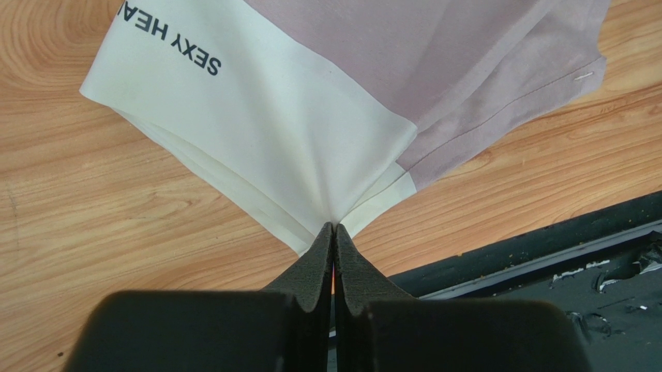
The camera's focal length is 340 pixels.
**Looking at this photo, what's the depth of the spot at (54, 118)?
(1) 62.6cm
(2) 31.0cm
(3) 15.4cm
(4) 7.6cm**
3

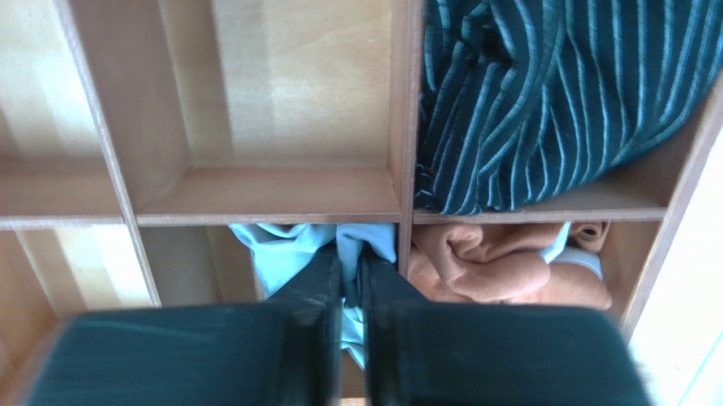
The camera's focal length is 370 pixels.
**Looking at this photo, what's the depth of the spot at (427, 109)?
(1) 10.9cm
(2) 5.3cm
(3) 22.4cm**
1

